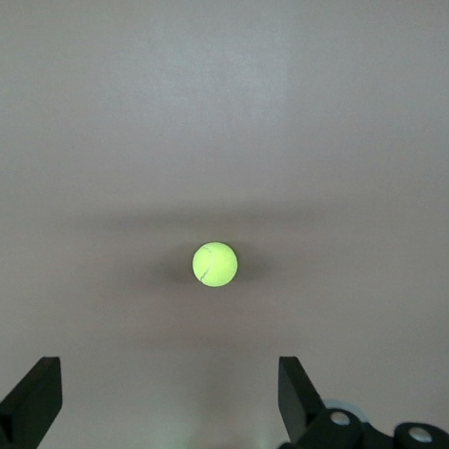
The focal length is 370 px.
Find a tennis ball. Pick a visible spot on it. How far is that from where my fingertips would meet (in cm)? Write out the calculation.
Where the fingertips would meet: pixel (171, 364), depth ≈ 16.4 cm
Tennis ball: pixel (215, 265), depth ≈ 50.9 cm
Forward = object depth - fingertip depth = 50.9 - 16.4 = 34.5 cm
Right of the fingertips ≈ 4.0 cm
Down from the fingertips ≈ -0.6 cm
Distance = √(forward² + right² + down²) = √(34.5² + 4.0² + (-0.6)²) = 34.7 cm
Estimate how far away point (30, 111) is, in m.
0.546
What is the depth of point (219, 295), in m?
0.597
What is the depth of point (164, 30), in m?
0.512
